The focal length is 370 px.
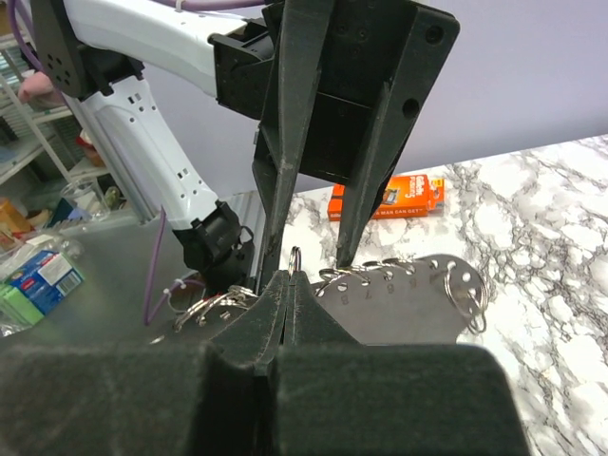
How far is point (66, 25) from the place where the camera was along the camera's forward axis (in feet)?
1.182

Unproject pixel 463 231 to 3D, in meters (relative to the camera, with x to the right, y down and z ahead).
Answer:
(0.250, 0.002, 0.593)

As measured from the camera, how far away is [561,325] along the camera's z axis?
43.0 centimetres

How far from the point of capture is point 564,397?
37.0 centimetres

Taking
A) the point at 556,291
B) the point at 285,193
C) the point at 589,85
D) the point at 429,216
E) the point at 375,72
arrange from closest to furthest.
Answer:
the point at 285,193
the point at 375,72
the point at 556,291
the point at 429,216
the point at 589,85

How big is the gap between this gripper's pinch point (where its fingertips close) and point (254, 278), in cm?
49.1

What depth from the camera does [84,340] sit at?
1.949 feet

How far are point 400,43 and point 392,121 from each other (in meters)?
0.038

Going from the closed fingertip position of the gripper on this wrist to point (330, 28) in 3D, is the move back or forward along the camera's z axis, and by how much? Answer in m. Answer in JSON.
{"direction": "forward", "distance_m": 0.026}

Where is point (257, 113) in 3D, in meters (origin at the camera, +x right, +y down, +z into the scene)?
(-0.040, -0.096, 0.306)

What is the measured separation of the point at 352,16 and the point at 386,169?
7.3cm

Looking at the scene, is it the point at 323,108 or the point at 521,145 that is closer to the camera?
the point at 323,108

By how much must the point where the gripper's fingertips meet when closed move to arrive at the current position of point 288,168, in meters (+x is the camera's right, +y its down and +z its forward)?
(-0.002, -0.046, 0.012)

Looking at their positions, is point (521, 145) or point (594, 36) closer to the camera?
point (594, 36)

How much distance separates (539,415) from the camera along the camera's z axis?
14.26 inches

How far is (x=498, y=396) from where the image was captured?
1.20 inches

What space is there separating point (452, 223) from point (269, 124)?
0.489 metres

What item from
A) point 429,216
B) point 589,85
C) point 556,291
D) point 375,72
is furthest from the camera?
point 589,85

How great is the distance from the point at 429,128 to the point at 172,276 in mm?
576

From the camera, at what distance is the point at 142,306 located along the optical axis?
628mm

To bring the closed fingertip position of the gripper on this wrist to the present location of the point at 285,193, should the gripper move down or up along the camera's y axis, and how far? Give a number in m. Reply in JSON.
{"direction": "up", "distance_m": 0.035}

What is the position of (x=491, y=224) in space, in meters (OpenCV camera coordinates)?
(0.294, -0.008, 0.589)

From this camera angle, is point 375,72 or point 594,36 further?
point 594,36

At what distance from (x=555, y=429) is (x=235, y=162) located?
69.4cm

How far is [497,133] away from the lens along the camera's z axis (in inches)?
29.70

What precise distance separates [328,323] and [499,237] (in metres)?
0.552

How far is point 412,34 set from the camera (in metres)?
0.165
